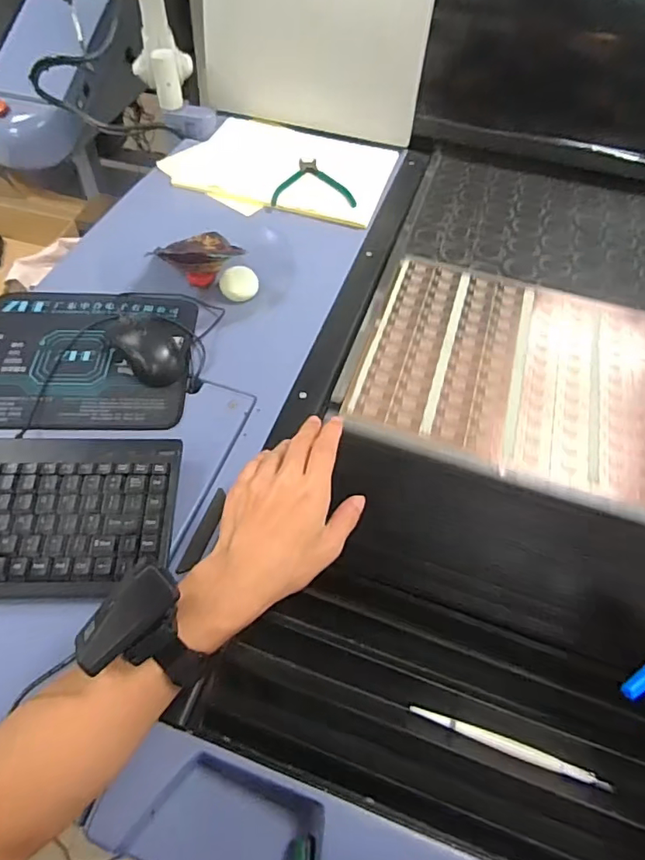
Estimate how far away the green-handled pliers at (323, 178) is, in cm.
80.7
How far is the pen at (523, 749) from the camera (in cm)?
39.2
